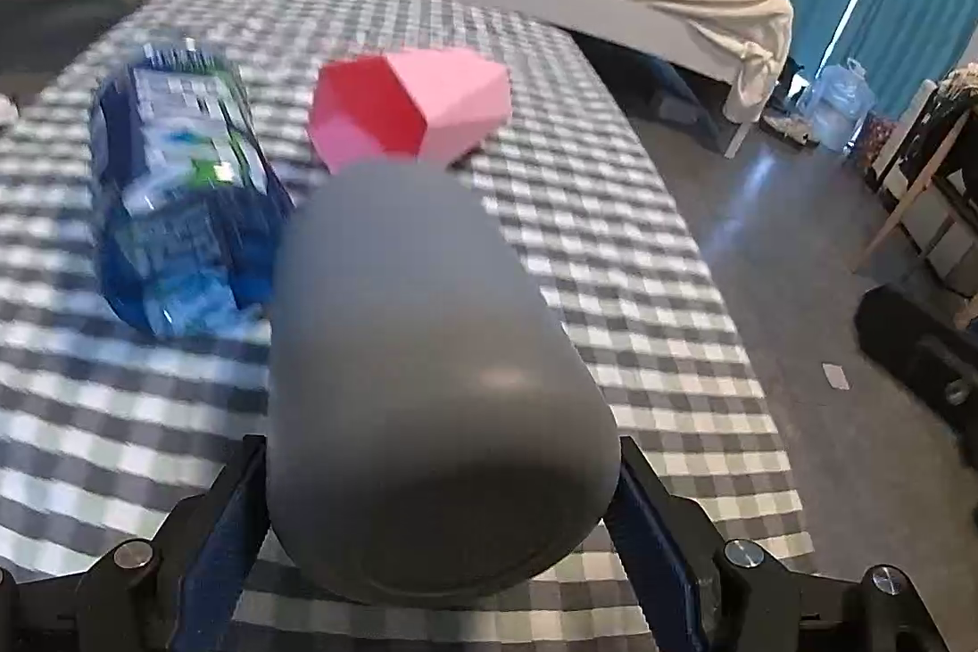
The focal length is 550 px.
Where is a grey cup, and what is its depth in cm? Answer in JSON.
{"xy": [435, 389], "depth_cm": 8.0}
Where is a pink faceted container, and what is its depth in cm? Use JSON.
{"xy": [413, 108], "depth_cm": 20.4}
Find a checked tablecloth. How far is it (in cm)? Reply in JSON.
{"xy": [12, 451], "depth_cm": 12.8}
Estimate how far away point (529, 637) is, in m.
0.131
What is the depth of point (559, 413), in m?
0.083
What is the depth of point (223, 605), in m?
0.076
